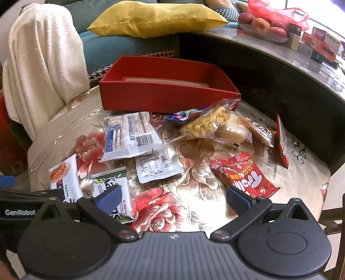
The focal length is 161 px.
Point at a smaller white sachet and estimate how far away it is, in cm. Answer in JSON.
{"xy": [157, 168], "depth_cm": 24.1}
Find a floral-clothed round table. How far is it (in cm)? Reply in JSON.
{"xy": [200, 172], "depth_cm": 25.6}
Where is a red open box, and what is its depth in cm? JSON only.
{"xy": [168, 94], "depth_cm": 29.6}
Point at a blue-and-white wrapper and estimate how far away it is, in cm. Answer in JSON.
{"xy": [129, 136], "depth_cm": 24.5}
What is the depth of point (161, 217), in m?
0.21
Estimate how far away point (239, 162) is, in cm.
25.2
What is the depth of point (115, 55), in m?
0.38
